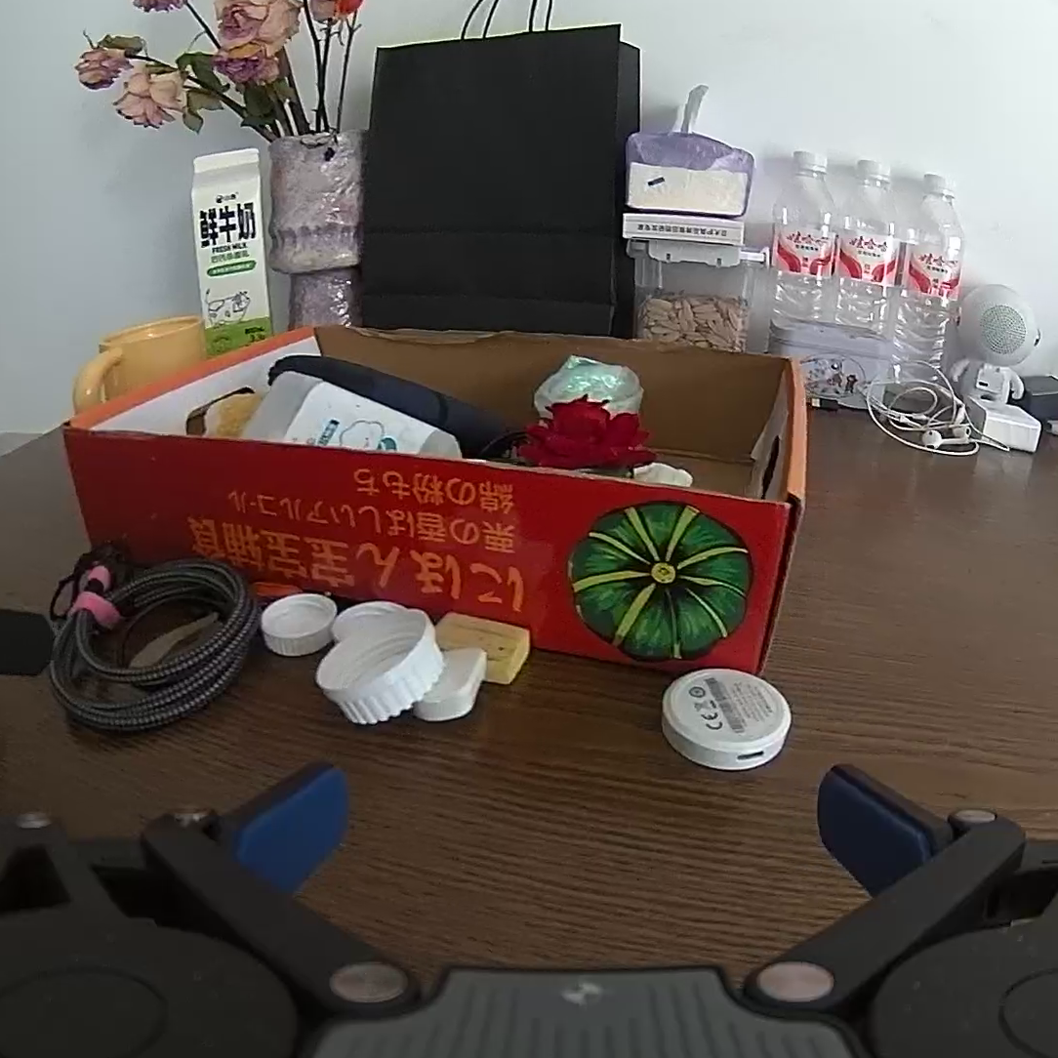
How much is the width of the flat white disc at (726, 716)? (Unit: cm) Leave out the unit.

4.2

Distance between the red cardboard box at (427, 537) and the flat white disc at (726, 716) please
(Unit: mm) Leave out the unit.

117

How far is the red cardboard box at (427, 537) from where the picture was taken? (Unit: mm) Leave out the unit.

248

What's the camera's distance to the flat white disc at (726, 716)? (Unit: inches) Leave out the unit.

8.7

